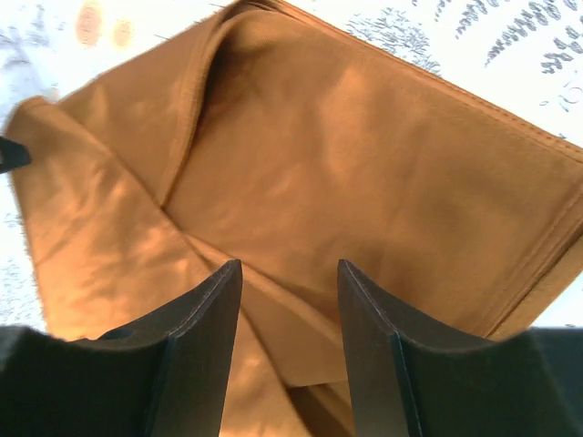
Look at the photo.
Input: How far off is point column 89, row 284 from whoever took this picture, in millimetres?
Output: The camera is 250 mm from point column 89, row 284.
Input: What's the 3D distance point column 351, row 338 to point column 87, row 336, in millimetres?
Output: It comes to 216 mm.
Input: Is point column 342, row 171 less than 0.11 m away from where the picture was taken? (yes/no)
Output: no
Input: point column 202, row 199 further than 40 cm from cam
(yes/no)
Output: no
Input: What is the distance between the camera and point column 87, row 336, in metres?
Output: 0.249 m or so.
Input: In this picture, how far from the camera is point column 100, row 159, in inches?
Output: The depth is 10.1 in.
